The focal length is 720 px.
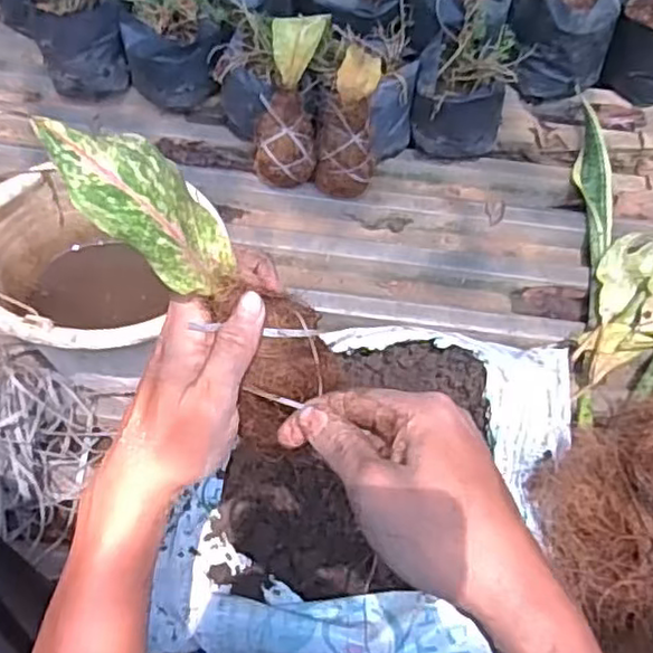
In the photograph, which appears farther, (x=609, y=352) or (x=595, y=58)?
(x=595, y=58)

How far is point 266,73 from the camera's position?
2.910ft

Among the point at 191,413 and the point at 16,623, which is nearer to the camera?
the point at 191,413

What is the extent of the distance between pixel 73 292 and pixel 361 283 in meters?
0.34

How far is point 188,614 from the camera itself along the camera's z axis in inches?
25.44

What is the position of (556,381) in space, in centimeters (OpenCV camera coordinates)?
(24.7, 5.8, 77.8)

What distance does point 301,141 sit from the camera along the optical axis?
88.8 cm

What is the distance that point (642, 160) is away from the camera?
1.00 metres

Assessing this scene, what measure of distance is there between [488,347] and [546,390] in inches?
2.91

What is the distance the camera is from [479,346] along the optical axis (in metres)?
0.75

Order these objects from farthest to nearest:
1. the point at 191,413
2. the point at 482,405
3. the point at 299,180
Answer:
1. the point at 299,180
2. the point at 482,405
3. the point at 191,413

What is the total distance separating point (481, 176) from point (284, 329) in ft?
2.15

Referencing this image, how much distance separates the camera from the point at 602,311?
841 mm

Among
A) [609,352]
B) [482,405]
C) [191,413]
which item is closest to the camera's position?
[191,413]

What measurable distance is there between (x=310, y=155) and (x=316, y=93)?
0.08 metres

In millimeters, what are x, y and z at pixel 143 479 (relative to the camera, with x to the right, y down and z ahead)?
(-94, 78, 377)

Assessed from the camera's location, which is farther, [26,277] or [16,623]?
[26,277]

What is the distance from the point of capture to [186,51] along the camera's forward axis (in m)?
0.94

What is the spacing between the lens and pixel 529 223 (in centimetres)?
93.9

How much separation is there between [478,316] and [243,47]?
0.46 meters

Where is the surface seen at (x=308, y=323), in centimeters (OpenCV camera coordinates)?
(-1.0, -0.2, 41.7)

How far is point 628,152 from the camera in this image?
1005 millimetres

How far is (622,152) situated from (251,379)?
2.671ft
